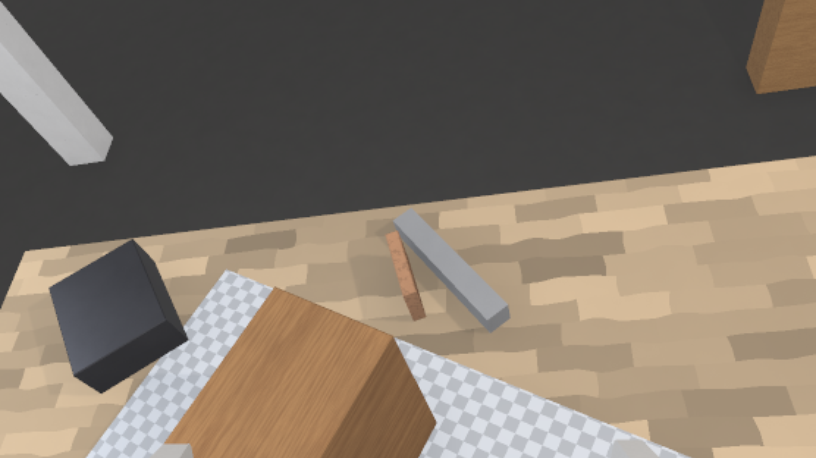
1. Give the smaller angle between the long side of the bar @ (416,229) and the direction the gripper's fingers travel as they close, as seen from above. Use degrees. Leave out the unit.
56
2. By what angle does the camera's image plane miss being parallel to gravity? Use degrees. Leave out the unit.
51
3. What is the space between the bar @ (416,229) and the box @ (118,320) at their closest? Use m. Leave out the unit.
0.181
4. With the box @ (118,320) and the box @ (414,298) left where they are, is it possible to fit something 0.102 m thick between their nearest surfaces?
yes
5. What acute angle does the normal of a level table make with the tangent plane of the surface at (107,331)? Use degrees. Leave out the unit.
90
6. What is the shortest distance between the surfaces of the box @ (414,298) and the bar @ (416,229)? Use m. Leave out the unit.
0.007
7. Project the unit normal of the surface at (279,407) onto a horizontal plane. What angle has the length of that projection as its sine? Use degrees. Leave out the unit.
0
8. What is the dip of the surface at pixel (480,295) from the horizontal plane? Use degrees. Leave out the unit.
0
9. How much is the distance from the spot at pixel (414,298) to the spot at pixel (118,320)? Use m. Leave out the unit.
0.222
